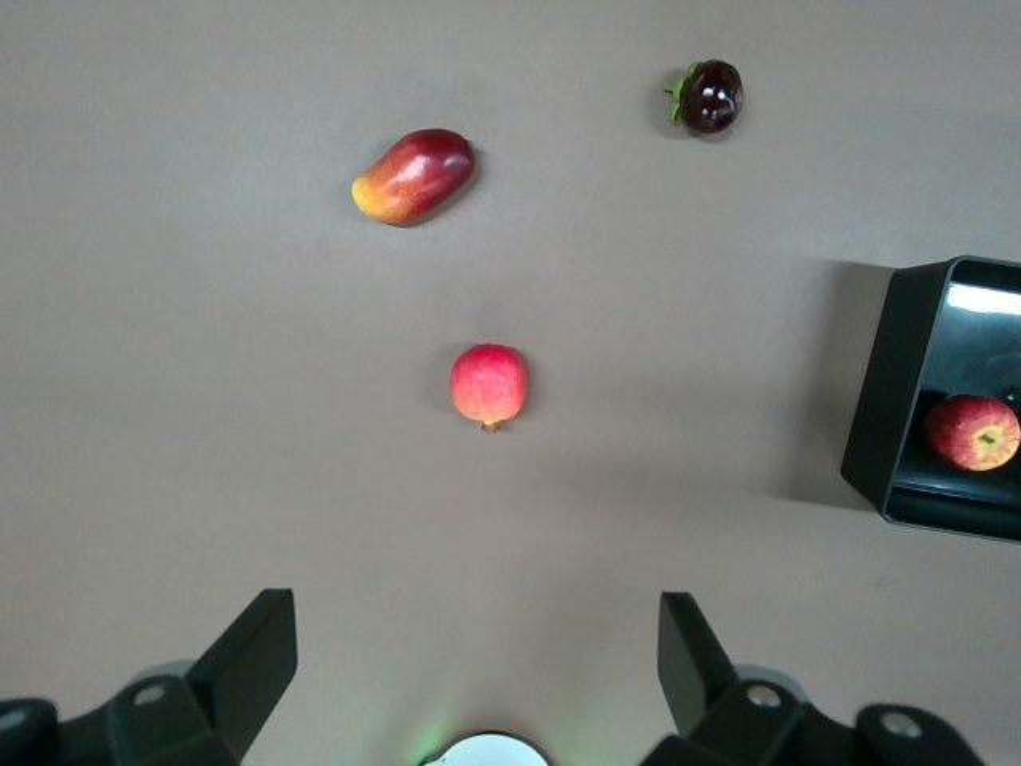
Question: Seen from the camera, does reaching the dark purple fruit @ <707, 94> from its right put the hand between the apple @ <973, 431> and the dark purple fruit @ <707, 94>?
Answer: yes

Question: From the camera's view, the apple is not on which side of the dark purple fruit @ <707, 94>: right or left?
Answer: left

